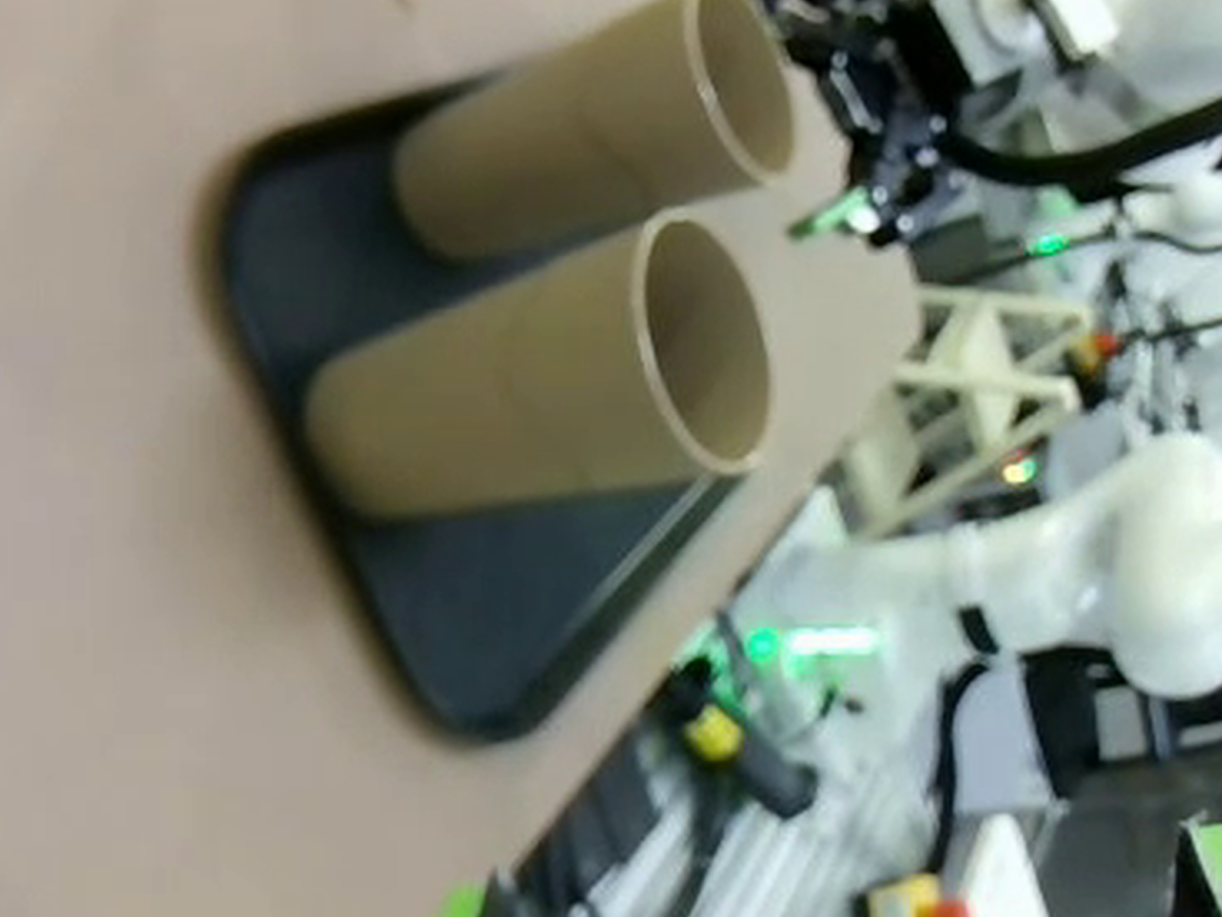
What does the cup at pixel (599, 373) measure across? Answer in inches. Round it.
Approximately 3 in.
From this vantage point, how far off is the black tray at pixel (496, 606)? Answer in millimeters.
Approximately 508 mm.
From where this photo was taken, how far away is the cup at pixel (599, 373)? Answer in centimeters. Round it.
Approximately 36 cm.
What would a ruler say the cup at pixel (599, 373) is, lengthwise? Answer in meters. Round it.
Approximately 0.17 m.
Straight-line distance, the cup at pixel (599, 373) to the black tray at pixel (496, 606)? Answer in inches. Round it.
Approximately 7 in.
